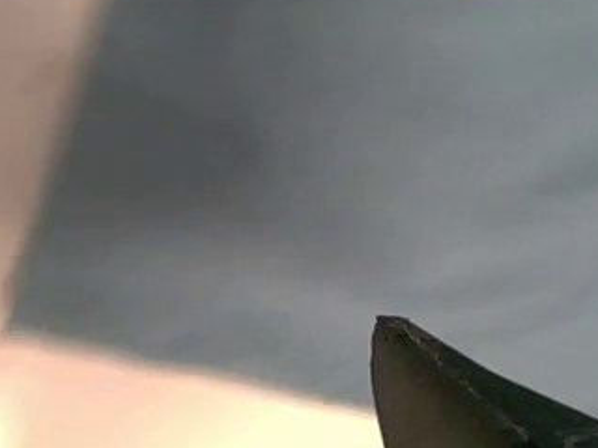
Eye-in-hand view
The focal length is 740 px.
Along the viewing direction, how far away is the spot at (322, 131)? 19.6 centimeters.
So how far away from us is the spot at (255, 266) in this picture? 22.8 centimeters.
checking depth order, the spot at (284, 260) or the spot at (404, 34) nearer the camera? The spot at (404, 34).
